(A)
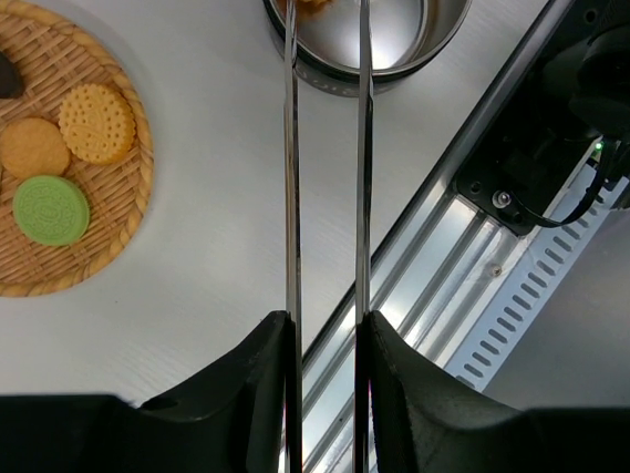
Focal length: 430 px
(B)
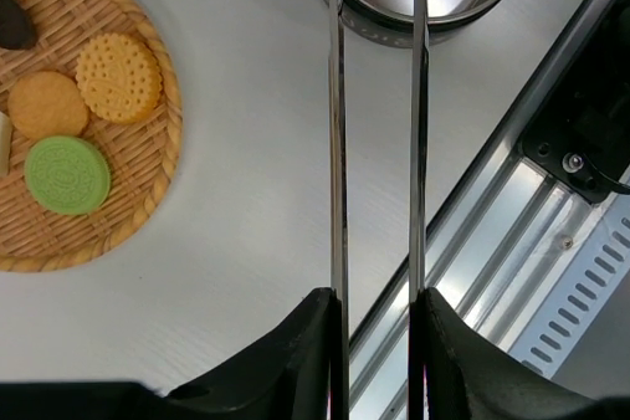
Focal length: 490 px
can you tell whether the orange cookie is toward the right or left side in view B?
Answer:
left
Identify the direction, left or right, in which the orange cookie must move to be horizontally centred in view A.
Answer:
right
